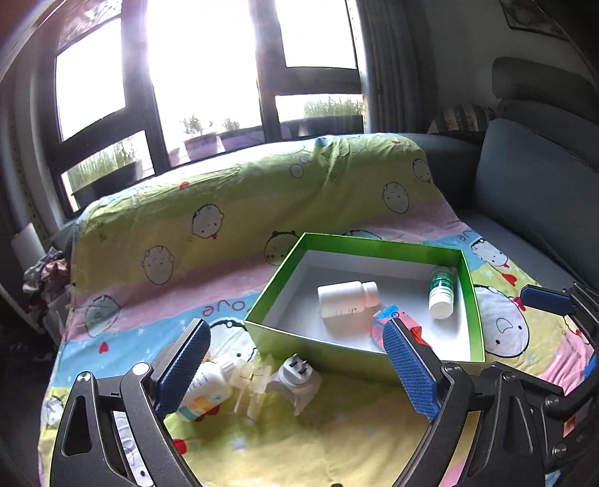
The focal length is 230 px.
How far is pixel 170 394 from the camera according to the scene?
0.211 feet

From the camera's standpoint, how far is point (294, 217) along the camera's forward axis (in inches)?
19.94

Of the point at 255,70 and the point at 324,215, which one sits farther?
the point at 255,70

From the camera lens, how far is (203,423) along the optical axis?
209mm

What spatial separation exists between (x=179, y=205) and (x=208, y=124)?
81.3 centimetres

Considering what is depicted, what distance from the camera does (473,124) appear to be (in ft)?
2.05

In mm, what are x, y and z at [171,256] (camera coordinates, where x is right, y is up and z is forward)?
(-269, 0, 440)

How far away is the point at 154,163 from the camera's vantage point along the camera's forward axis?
0.90 meters

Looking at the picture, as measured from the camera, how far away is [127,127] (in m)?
0.74

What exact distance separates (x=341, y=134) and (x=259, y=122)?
51.2 centimetres

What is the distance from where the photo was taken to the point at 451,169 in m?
0.59

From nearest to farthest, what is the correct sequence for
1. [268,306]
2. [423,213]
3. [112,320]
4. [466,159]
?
[268,306]
[112,320]
[423,213]
[466,159]

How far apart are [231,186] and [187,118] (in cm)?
81.6

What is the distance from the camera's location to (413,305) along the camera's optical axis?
318 millimetres

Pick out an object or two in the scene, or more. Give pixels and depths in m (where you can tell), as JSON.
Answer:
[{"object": "green box", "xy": [261, 304], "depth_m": 0.286}, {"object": "orange-capped pink bottle", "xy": [385, 318]}, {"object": "white plug adapter", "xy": [297, 378], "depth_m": 0.207}, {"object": "green-labelled bottle", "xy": [442, 290], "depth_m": 0.274}, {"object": "grey sofa", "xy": [531, 195]}, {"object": "clear plastic clip", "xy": [251, 386]}]

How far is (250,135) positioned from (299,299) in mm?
1031

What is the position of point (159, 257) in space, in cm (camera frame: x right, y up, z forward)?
(-29.5, -0.4, 43.3)

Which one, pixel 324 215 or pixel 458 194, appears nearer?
pixel 324 215
